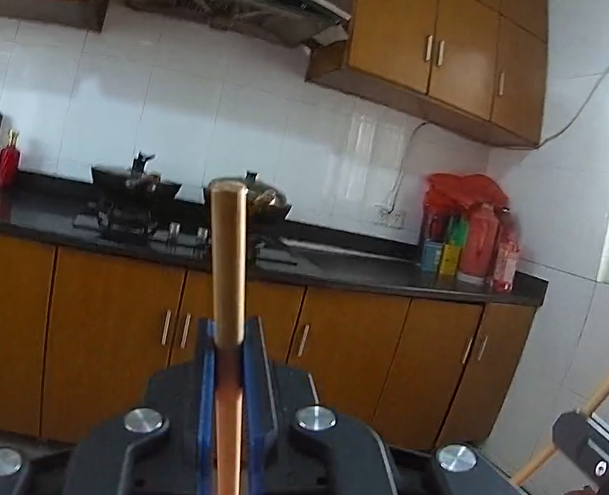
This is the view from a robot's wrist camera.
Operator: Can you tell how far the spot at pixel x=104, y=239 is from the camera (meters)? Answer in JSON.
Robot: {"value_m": 1.171}
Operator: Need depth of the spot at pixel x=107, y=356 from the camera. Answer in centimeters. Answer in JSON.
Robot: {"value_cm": 122.6}
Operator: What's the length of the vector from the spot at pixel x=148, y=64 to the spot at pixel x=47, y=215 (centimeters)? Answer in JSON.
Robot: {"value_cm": 75.1}
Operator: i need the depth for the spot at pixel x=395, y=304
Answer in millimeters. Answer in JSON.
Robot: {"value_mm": 1551}
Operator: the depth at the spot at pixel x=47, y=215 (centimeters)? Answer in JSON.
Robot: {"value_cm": 124.9}
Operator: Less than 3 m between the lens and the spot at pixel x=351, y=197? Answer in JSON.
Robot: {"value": true}
